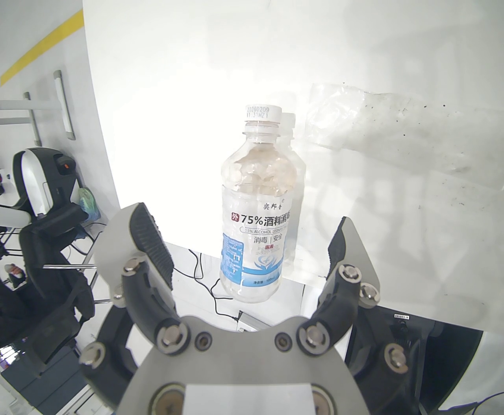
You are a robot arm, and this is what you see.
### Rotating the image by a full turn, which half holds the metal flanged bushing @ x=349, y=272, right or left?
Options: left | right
right

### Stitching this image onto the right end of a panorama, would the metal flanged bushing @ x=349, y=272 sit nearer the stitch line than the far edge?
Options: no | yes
no

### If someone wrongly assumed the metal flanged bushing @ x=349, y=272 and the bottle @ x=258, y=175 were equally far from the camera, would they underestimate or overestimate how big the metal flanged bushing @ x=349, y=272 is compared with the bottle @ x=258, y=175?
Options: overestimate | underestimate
overestimate

